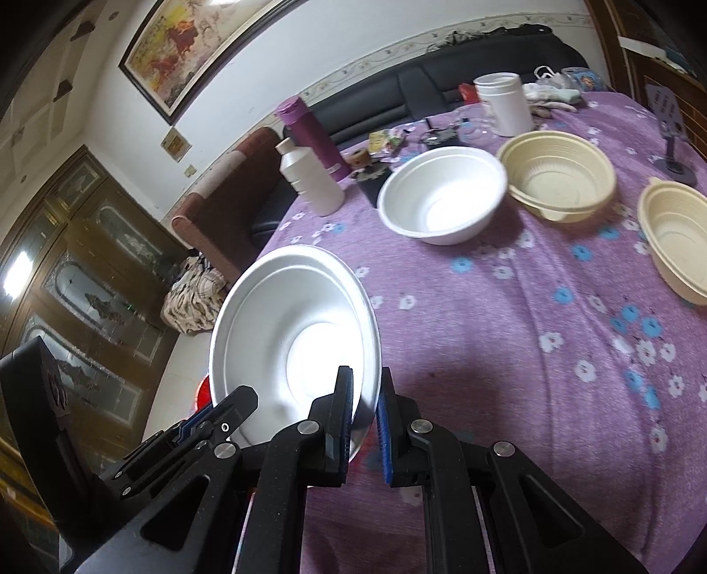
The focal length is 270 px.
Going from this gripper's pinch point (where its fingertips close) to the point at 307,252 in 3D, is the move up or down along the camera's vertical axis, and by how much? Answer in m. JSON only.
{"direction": "up", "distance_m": 0.063}

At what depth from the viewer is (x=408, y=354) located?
0.243 metres

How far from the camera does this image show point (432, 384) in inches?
8.44

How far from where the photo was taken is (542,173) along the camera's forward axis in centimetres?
26.1

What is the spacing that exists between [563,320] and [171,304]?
2675 mm

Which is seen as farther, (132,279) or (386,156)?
(132,279)

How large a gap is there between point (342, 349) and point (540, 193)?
29.1cm

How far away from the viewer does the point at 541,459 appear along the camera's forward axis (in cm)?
13.4

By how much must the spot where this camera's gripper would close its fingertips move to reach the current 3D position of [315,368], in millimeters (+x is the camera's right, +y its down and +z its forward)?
(-30, 5, 40)

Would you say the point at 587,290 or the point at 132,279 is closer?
the point at 587,290

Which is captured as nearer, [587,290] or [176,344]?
[587,290]

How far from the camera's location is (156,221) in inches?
99.83

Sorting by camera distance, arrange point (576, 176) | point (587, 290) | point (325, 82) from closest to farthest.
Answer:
point (587, 290) → point (576, 176) → point (325, 82)

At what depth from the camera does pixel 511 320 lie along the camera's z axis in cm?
20.6

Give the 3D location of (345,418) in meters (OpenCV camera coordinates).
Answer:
(-0.005, 0.038, 0.085)

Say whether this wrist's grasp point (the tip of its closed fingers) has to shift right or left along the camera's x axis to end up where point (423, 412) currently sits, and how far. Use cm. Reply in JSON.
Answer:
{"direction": "right", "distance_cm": 5.0}

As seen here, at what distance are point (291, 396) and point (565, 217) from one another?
0.273 meters

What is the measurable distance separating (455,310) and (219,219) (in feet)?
4.511

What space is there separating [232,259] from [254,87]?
4.070 ft

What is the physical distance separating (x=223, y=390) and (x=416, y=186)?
0.312 m

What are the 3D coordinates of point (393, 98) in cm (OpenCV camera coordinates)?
(16.8, -106.1, 110.7)

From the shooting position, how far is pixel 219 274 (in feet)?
4.775

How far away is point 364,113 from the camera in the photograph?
3.969 ft

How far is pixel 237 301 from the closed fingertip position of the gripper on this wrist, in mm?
100

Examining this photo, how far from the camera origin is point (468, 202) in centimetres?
29.7

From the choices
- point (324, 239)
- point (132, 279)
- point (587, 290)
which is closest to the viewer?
point (587, 290)

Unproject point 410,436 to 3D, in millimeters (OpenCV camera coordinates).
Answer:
(15, 40, 74)
